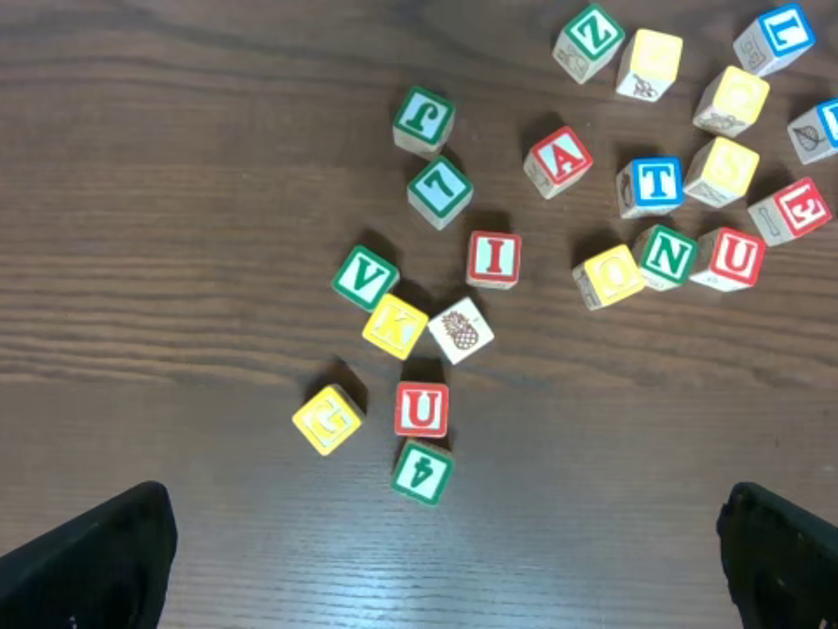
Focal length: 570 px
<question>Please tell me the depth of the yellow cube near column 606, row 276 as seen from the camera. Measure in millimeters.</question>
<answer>344 mm, roughly.</answer>
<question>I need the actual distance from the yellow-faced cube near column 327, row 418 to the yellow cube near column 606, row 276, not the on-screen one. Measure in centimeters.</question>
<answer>Approximately 18.7 cm.</answer>
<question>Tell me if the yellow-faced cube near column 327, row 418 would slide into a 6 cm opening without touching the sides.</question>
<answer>Yes.</answer>
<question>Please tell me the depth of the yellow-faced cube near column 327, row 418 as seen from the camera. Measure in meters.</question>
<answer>The yellow-faced cube near column 327, row 418 sits about 0.333 m away.</answer>
